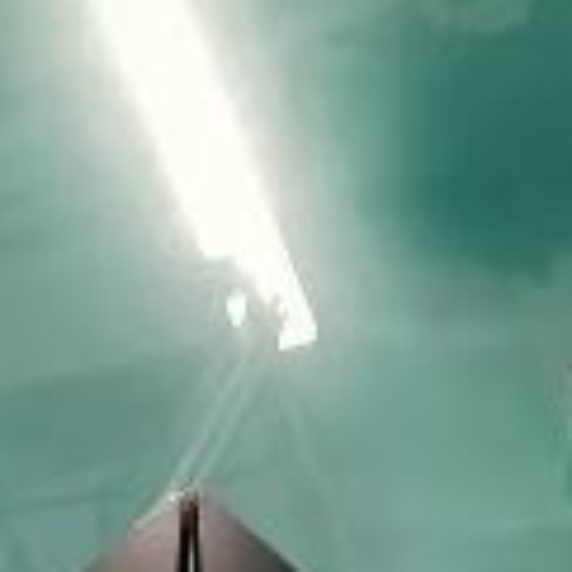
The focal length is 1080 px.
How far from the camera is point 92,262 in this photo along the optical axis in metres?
0.227

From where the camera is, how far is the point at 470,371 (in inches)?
8.79

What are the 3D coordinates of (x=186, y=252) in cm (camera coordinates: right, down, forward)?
(-2.0, -0.7, 22.1)

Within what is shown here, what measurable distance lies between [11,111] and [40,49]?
0.57 inches

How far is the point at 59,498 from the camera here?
0.844 ft

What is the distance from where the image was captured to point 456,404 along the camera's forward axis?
22.7cm

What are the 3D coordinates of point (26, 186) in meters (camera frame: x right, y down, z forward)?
(-0.054, -0.021, 0.222)

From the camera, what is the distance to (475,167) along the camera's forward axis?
20.5cm

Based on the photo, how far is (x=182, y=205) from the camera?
0.217 m

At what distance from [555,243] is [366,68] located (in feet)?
0.156

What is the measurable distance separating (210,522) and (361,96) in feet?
0.288

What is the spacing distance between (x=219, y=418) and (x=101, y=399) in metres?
0.028

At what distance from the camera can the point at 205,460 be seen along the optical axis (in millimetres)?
244

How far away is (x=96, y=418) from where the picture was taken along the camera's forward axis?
9.63 inches

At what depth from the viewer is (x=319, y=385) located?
0.231 m

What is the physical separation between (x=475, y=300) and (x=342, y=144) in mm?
40

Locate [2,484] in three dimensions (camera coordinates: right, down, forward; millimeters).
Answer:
(-69, 49, 258)

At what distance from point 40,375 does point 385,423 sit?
0.078 meters
